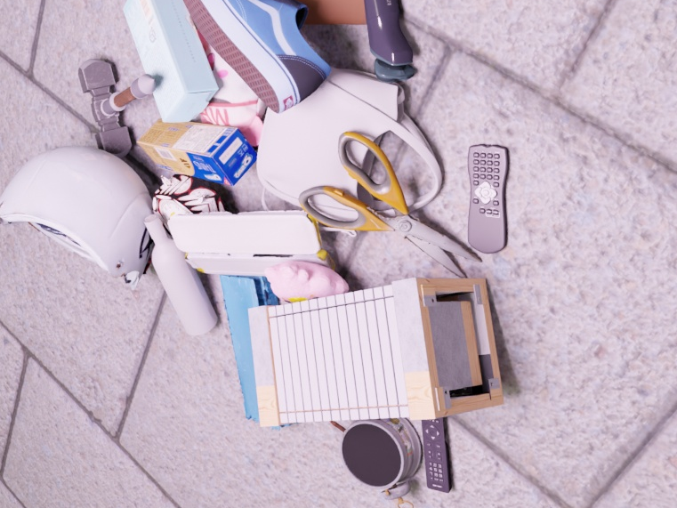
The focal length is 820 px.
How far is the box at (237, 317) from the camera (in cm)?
117.1
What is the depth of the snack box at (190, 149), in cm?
108.6
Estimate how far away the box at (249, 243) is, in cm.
106.8
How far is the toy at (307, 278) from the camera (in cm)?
102.4
